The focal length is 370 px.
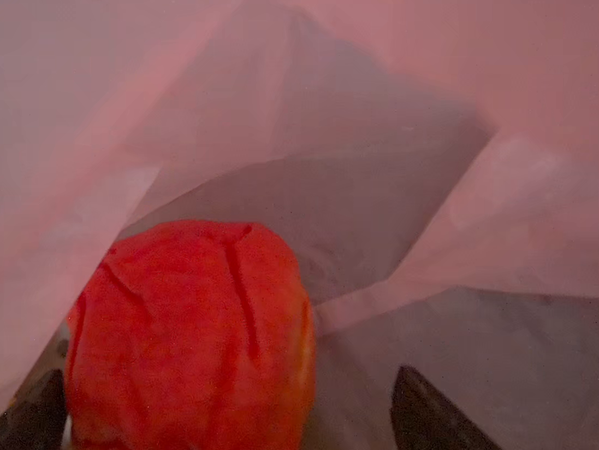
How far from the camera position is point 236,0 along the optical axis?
0.159m

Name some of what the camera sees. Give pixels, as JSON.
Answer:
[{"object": "red lumpy ball", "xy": [189, 363]}]

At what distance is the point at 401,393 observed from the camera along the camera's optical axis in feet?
0.325

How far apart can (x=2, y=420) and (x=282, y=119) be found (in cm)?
12.2

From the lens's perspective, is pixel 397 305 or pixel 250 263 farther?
pixel 397 305

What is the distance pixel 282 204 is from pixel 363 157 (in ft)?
0.111

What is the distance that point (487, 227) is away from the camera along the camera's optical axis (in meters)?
0.137

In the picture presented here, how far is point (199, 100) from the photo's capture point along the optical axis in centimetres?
15.3

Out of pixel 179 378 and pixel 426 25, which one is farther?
pixel 426 25

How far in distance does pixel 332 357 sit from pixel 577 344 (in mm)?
69

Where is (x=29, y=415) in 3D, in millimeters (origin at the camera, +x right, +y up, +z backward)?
(-57, -38, -72)

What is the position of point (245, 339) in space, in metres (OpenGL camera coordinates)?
(-0.014, -0.026, -0.092)

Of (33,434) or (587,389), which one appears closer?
(33,434)

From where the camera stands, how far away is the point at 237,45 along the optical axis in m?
0.155

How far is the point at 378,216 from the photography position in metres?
0.139

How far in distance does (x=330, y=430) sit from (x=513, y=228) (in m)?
0.084

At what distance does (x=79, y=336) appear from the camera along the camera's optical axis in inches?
3.47

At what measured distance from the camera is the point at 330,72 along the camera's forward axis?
0.488ft
